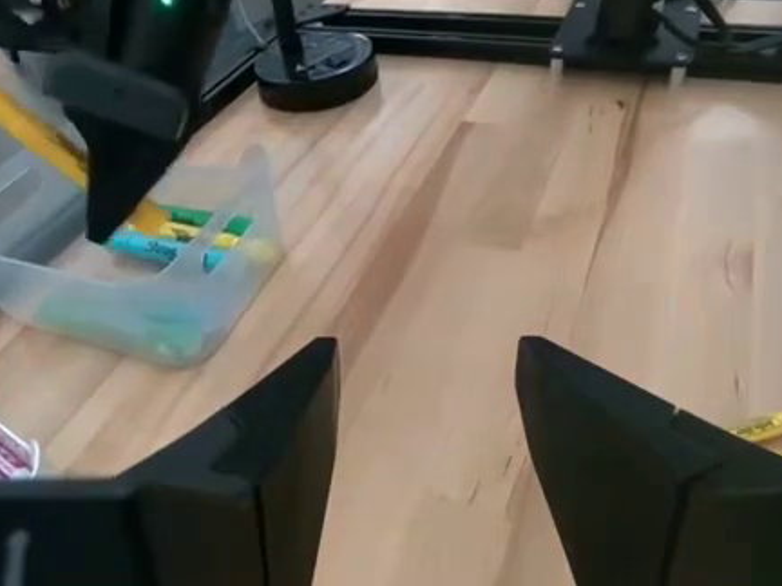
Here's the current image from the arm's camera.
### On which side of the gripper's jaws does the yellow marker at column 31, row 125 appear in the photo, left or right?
left

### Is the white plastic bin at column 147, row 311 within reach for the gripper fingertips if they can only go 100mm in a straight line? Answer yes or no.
no

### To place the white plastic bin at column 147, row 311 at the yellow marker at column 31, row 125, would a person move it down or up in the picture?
up

